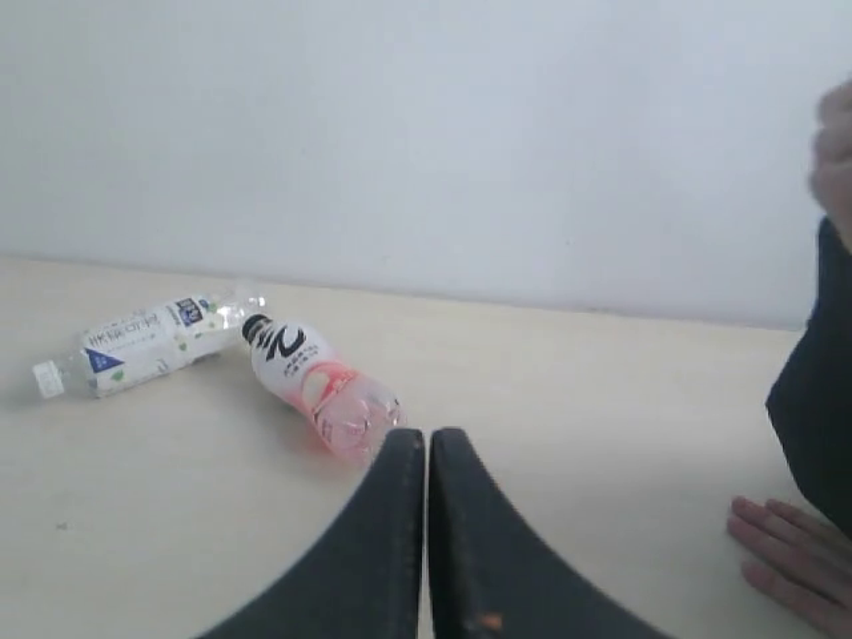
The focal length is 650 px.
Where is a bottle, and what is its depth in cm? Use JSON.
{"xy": [135, 349], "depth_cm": 59.7}
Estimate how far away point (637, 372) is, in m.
0.677
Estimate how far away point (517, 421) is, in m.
0.601
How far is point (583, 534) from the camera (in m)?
0.494
